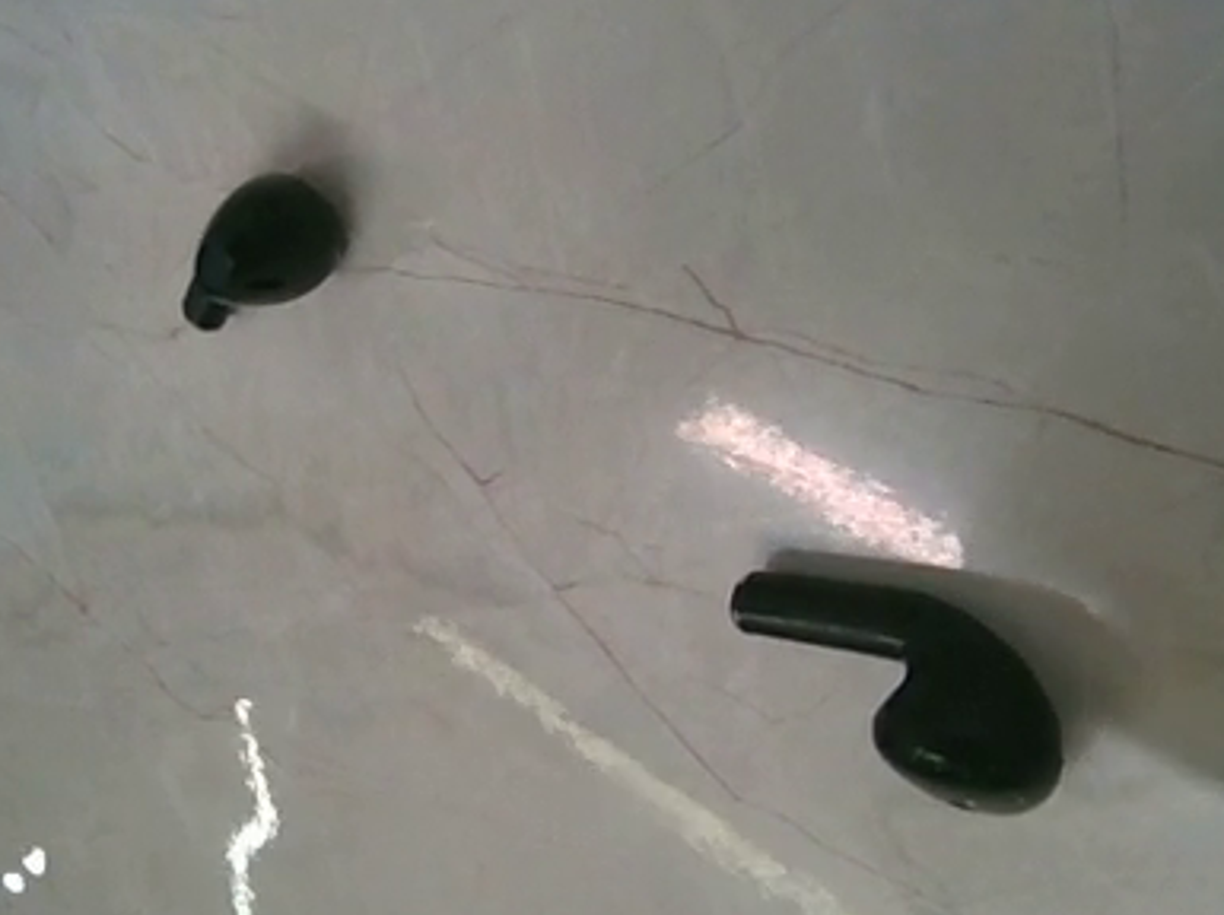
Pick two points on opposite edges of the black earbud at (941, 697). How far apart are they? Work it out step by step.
Physical span ~ 2.8 cm
Endpoints: (807, 576), (1048, 793)
Apparent span = sqrt((1048 - 807)**2 + (793 - 576)**2) = 324 px
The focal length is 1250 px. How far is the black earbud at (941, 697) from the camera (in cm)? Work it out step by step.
Distance = focal length * physical span / apparent span = 1250 * 2.8 / 324 = 10.8 cm
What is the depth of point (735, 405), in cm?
11.6
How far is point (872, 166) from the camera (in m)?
0.099
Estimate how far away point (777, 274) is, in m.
0.108
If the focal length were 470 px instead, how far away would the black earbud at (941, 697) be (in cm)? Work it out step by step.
Distance = focal length * physical span / apparent span = 470 * 2.8 / 324 = 4.1 cm
